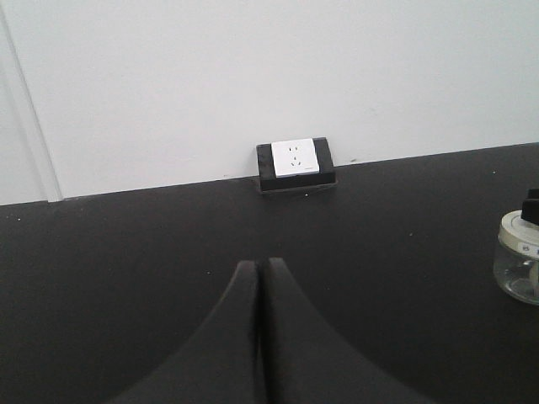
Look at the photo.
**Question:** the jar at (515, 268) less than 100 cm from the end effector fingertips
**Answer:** yes

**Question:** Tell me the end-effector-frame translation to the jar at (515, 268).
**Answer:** 26.5 cm to the right, then 16.5 cm down, then 25.7 cm forward

